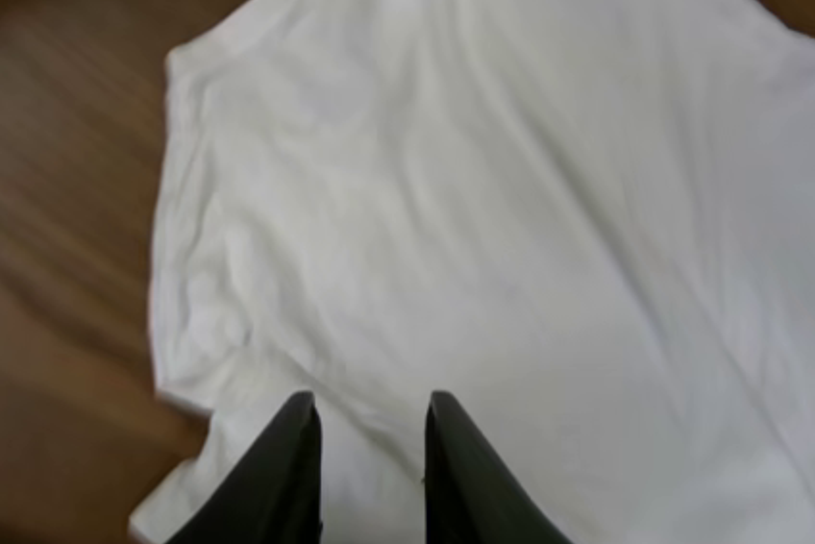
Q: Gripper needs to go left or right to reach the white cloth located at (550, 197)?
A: right
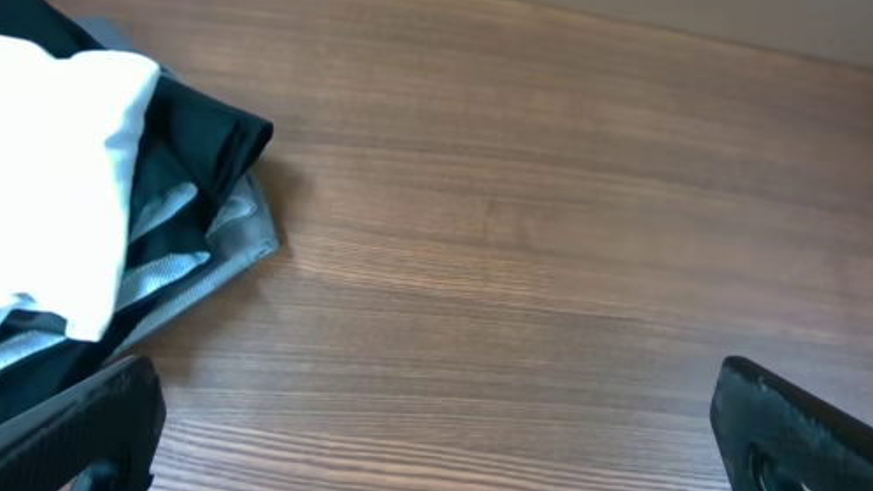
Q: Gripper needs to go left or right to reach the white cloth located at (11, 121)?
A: left
